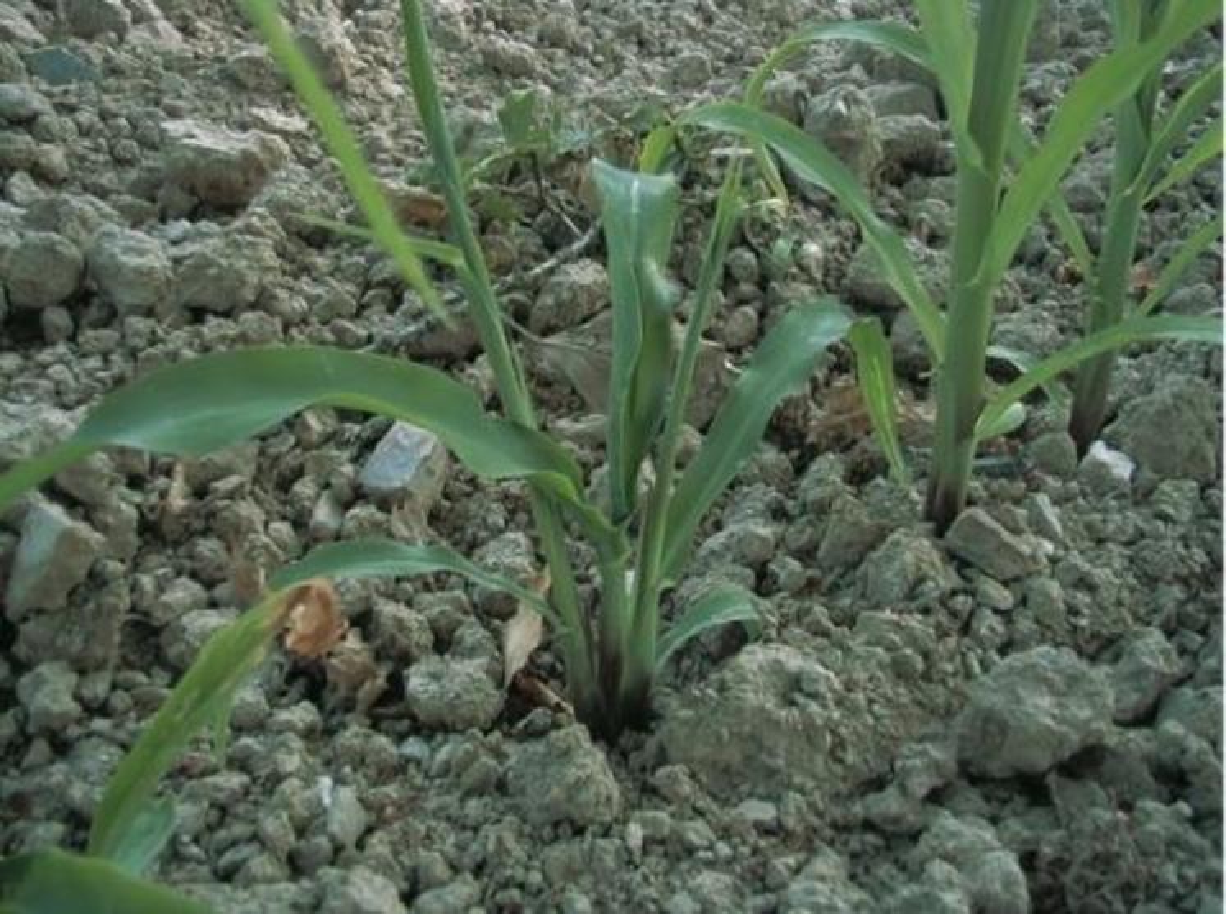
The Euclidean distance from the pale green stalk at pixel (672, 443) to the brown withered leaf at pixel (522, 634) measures 116 millimetres.
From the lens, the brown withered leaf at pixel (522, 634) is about 1014 millimetres away.
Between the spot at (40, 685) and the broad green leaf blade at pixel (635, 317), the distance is 276 millimetres.
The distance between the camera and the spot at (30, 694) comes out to 988 millimetres.
